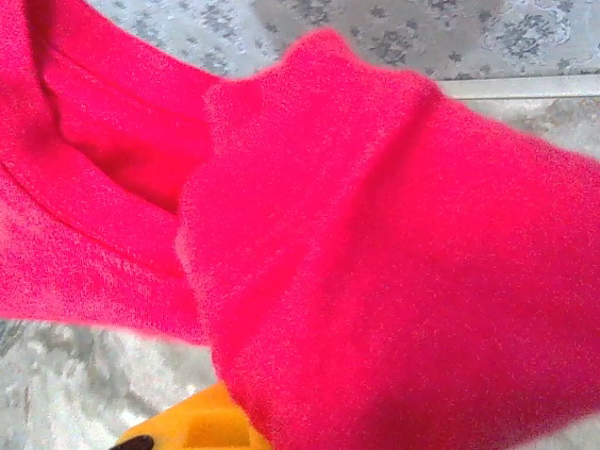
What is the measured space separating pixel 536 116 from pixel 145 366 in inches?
17.90

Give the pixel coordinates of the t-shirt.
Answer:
(402, 284)

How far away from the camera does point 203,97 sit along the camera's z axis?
141mm

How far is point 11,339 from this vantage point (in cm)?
56.9

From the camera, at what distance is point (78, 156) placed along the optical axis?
129mm

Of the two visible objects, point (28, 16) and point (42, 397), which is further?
point (42, 397)

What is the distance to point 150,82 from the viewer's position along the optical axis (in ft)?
0.443

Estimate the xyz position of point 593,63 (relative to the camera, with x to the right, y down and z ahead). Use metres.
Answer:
(0.246, -0.136, 0.357)

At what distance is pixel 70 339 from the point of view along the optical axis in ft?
1.688

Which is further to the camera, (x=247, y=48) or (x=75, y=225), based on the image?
(x=247, y=48)

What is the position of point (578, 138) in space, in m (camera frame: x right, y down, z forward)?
(0.222, -0.069, 0.336)

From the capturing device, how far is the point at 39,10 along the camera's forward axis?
0.394ft

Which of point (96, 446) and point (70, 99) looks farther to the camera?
point (96, 446)

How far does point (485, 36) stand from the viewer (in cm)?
36.3

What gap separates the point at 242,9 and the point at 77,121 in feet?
1.125

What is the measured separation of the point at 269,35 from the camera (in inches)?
17.43

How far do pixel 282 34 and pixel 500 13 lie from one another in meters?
0.206

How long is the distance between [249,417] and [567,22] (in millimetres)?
387
